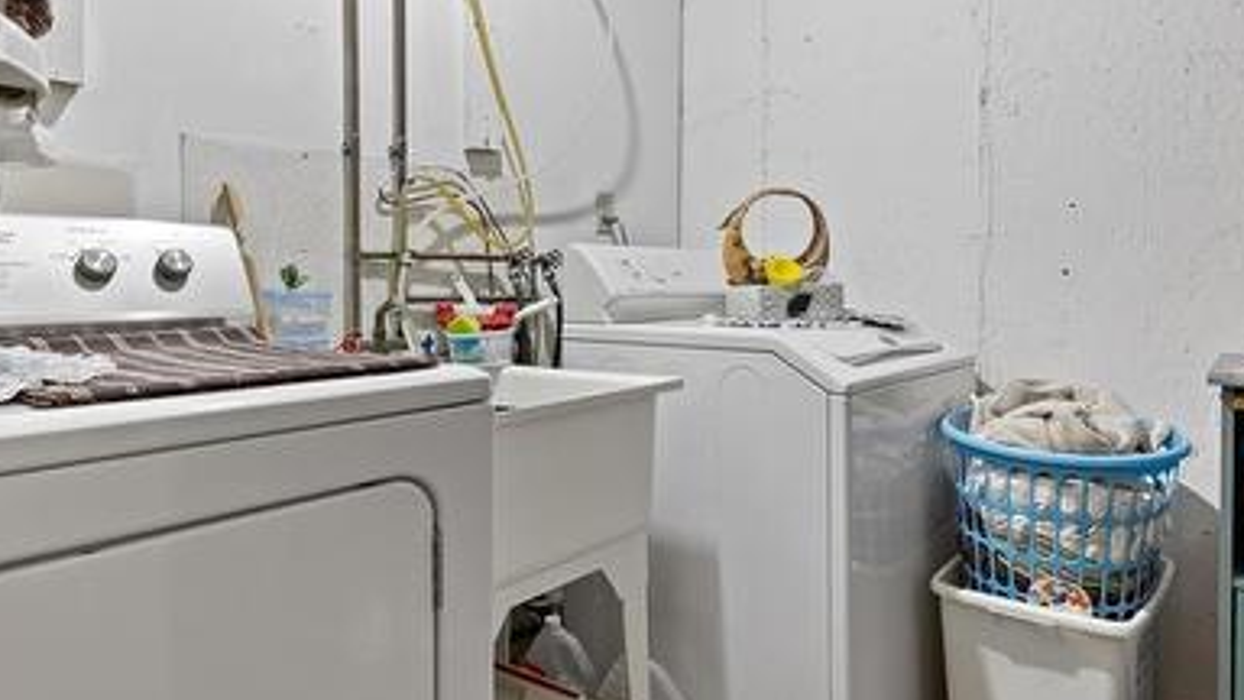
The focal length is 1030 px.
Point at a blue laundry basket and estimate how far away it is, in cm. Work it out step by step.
Pixel: (1060, 520)
Edges: (957, 497), (1161, 542)
Apparent span = sqrt((1161 - 957)^2 + (542 - 497)^2) = 209 px
Physical span ≈ 38.9 cm
Depth = focal length * physical span / apparent span = 1030 * 38.9 / 209 = 191.7 cm
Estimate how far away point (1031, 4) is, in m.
2.37
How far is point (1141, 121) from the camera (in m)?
2.24
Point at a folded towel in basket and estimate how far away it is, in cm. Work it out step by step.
Pixel: (1064, 419)
Edges: (976, 409), (1167, 432)
Apparent span = sqrt((1167 - 976)^2 + (432 - 409)^2) = 192 px
Physical span ≈ 37.0 cm
Depth = focal length * physical span / apparent span = 1030 * 37.0 / 192 = 198.5 cm
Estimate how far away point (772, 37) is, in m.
2.80
